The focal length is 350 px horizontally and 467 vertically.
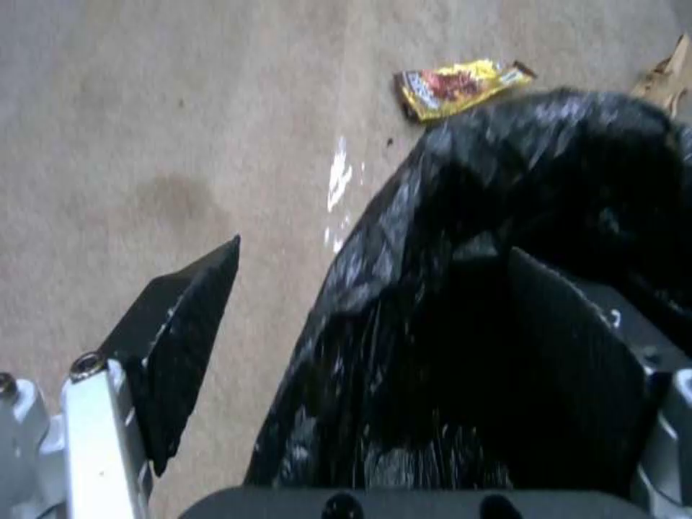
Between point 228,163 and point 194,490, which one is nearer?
point 194,490

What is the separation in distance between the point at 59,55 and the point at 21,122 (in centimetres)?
8.4

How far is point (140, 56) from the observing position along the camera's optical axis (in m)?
0.461

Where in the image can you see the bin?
[504, 181]

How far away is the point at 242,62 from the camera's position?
19.40 inches

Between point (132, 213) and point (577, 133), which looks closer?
point (577, 133)

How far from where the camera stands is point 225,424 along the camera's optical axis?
35.0cm

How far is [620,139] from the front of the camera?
14.3cm

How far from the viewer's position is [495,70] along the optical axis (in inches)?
21.89

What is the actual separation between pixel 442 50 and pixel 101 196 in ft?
1.670

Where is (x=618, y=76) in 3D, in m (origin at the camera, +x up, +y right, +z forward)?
(0.248, 0.493, 0.628)

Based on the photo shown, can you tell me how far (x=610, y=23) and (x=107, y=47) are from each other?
2.850 feet

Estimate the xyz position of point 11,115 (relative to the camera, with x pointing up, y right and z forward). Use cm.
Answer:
(12.5, -38.9, 40.4)

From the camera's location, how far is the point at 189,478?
1.087 feet

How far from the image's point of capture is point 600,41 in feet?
2.134

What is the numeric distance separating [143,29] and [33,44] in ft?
0.415

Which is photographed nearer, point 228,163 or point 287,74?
point 228,163

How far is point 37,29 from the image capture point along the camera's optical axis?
0.445 m
